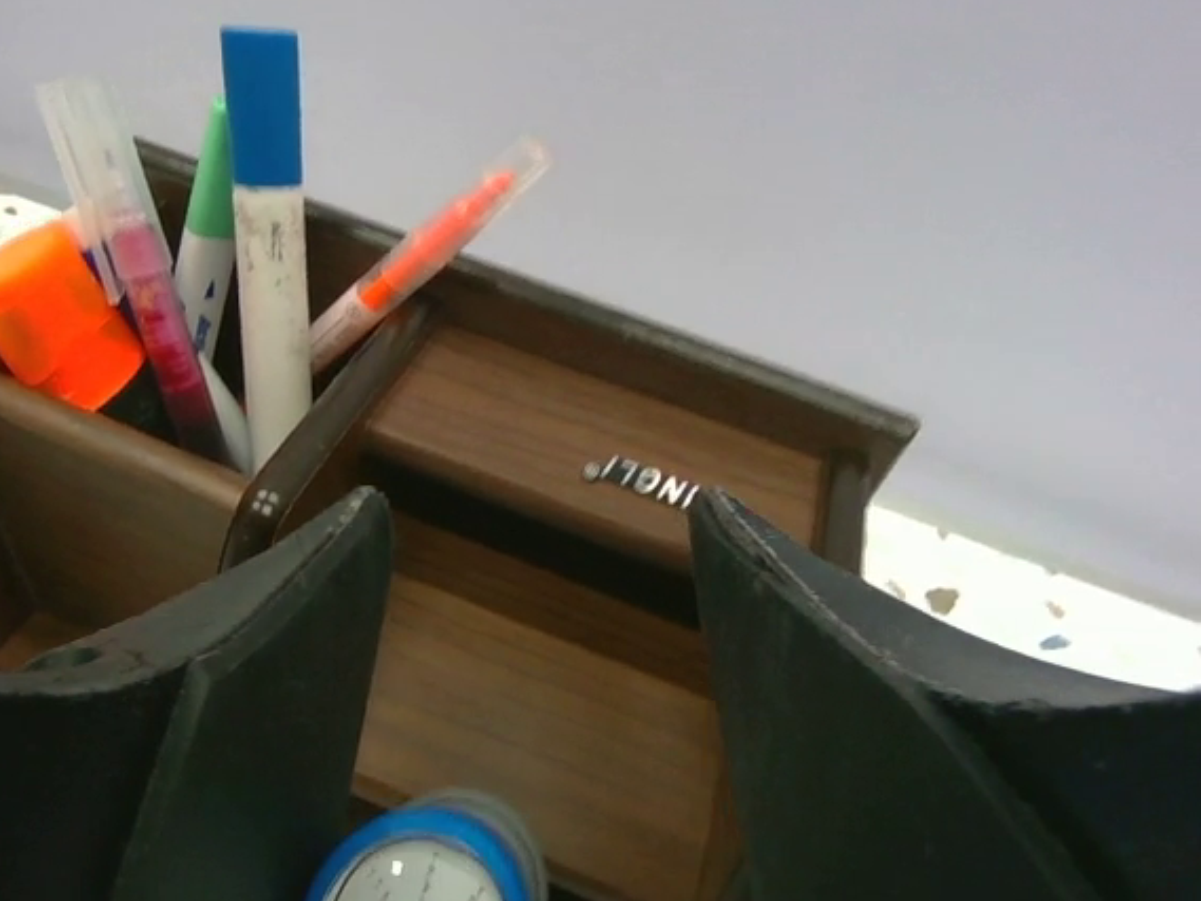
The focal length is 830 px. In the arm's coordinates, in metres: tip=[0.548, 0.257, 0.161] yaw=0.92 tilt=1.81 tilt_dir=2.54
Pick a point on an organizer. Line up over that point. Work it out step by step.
Organizer: at (537, 429)
Spot straight below the gripper: (496, 673)
Gap right in the picture ≈ 0.001 m
Gap up in the picture ≈ 0.030 m
Picture right, in the arm's axes = (cos(yaw), sin(yaw)) = (cos(0.92), sin(0.92)) = (0.606, 0.796)
Picture up, in the arm's axes = (-sin(yaw), cos(yaw)) = (-0.796, 0.606)
Move = gap right * picture right + gap up * picture up = 0.001 * (0.606, 0.796) + 0.030 * (-0.796, 0.606) = (-0.023, 0.019) m
New position = tip + move = (0.548, 0.257) + (-0.023, 0.019) = (0.525, 0.276) m
Distance to move = sqrt((-0.023)^2 + 0.019^2) = 0.030 m
Lined up already (within 0.02 m)? 0.030 >= 0.02, so no
